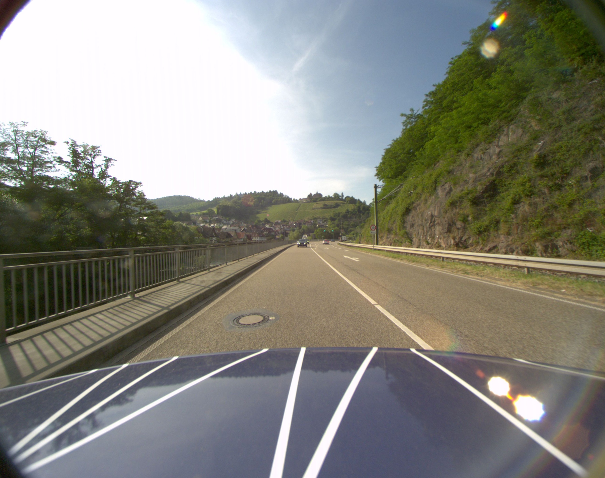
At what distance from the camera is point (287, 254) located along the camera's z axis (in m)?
23.3

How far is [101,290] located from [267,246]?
21187mm

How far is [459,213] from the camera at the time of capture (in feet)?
65.8

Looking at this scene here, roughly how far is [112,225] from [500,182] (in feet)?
155

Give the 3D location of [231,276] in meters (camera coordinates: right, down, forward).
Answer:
(-3.01, 1.46, 8.91)

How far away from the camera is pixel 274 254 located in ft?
70.1

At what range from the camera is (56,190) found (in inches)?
960

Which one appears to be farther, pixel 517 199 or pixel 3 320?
pixel 517 199

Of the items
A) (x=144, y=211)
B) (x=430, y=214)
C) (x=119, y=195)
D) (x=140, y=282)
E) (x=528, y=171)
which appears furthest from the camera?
(x=144, y=211)

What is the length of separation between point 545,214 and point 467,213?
19.6ft

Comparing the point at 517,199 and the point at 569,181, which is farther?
the point at 517,199

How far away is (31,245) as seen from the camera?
19.8m

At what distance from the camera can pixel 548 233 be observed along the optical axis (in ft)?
42.7

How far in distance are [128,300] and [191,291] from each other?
1567 millimetres

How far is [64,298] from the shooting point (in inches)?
145

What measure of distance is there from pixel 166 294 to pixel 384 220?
41.0m

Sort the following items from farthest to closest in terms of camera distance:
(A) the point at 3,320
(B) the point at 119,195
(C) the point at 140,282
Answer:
(B) the point at 119,195 → (C) the point at 140,282 → (A) the point at 3,320

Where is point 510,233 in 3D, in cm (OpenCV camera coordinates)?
(1473, -54, 1514)

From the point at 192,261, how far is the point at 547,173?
21.3 metres

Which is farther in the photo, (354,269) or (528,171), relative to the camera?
(528,171)

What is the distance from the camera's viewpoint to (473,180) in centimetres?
1867

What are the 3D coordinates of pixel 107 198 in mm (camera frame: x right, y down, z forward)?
(-30558, -6585, 33075)

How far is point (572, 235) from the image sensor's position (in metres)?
11.7
